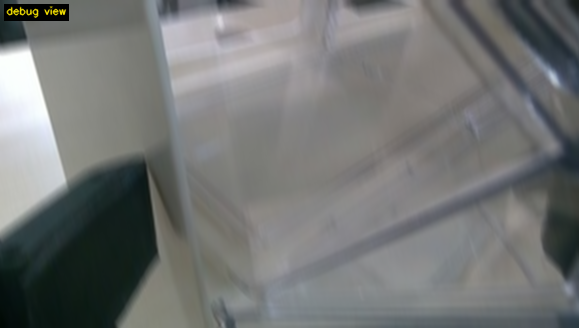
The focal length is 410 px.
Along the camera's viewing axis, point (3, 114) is 34 centimeters out.
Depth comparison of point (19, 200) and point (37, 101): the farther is point (37, 101).
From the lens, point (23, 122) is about 34 centimeters away.
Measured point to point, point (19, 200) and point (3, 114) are 11 centimeters apart.
